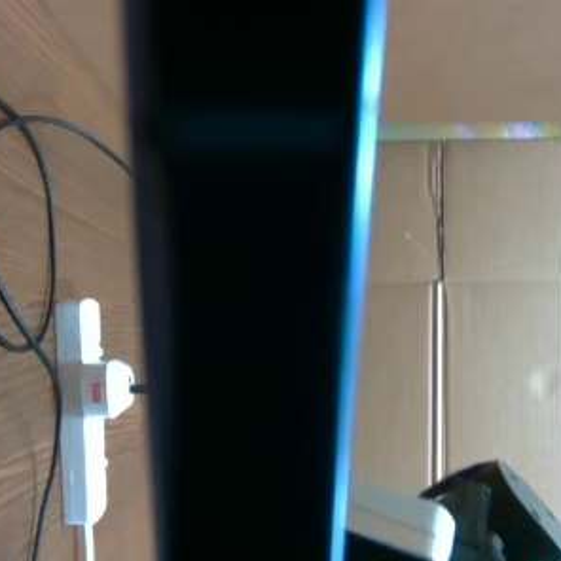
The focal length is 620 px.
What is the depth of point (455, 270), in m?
0.925
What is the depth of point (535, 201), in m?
0.910
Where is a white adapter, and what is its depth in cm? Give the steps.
Pixel: (95, 380)
Edge pixels: (92, 299), (101, 514)
Span in pixels = sqrt((101 - 92)^2 + (514 - 299)^2) = 215 px
Physical span ≈ 20.1 cm
Distance from the camera = focal length * physical span / span in pixels = 620 * 20.1 / 215 = 58.0 cm
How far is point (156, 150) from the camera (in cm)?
4.4
